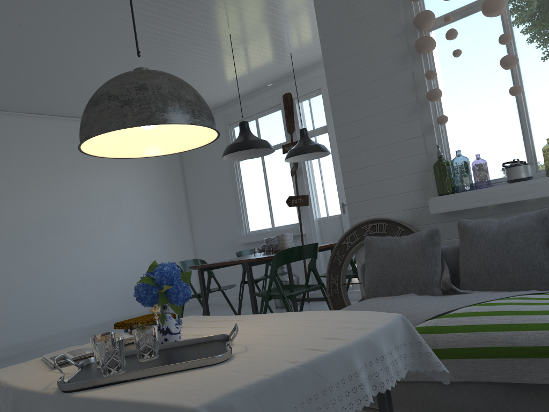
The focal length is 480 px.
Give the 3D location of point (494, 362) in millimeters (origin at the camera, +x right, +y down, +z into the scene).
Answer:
(1071, 721, 2314)

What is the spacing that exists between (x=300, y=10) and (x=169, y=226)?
5.17 m

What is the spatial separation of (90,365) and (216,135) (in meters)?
1.09

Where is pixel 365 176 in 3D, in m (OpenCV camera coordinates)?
(0.84, -0.35, 4.37)

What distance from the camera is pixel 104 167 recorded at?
334 inches

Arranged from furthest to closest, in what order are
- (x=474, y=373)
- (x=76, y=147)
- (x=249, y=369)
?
(x=76, y=147), (x=474, y=373), (x=249, y=369)

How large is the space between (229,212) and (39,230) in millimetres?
3230

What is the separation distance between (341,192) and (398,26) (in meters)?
3.47

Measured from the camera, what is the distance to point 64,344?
7173mm

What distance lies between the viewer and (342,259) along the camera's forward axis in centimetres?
447

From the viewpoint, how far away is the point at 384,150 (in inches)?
166

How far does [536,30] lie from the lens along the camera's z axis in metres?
3.45

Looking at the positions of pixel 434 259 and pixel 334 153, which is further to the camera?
pixel 334 153

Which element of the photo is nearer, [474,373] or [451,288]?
[474,373]

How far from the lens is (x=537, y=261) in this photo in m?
2.95

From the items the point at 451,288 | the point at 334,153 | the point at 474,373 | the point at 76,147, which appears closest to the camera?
the point at 474,373

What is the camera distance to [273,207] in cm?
832

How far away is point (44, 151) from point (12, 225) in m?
1.34

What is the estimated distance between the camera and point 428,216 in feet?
13.1

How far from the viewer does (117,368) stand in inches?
62.8

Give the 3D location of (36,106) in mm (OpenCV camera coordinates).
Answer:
(-3678, -1672, 7354)

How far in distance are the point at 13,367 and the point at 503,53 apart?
376 centimetres

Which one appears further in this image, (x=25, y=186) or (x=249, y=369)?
(x=25, y=186)
